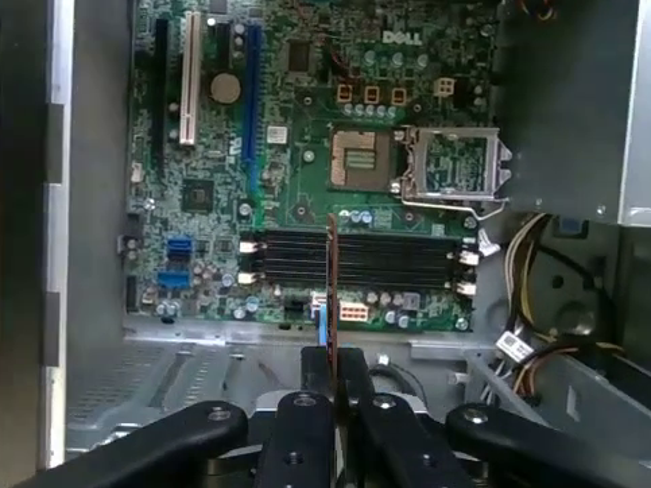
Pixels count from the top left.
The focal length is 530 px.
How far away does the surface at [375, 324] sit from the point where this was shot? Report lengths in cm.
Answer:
approximately 38.0 centimetres
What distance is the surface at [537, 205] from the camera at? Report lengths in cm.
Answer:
approximately 31.0 centimetres
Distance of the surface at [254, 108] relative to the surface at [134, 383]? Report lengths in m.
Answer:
approximately 0.186 metres
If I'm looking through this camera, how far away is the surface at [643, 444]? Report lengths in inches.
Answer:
approximately 10.7 inches
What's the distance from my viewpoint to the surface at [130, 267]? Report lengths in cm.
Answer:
approximately 36.2 centimetres
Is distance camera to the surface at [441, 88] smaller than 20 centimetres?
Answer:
no
